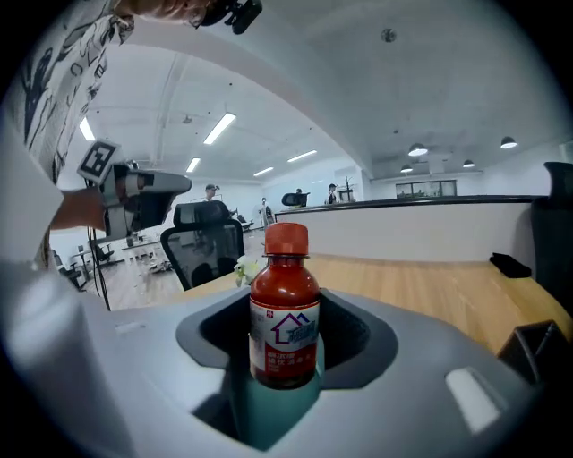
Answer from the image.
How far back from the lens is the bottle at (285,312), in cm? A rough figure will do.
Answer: 8 cm
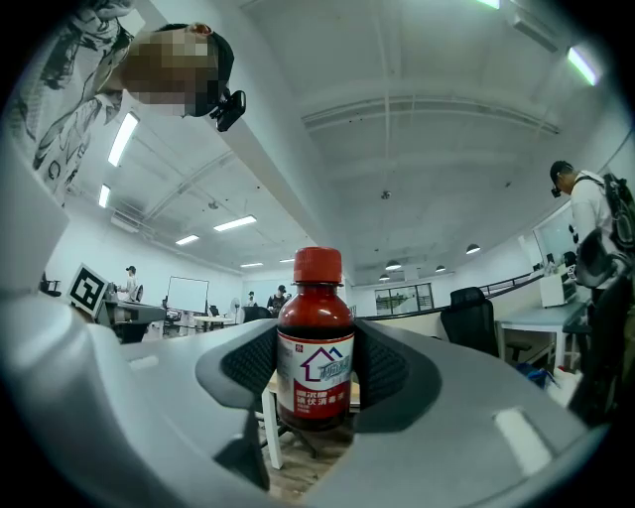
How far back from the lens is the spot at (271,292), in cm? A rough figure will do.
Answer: 663 cm
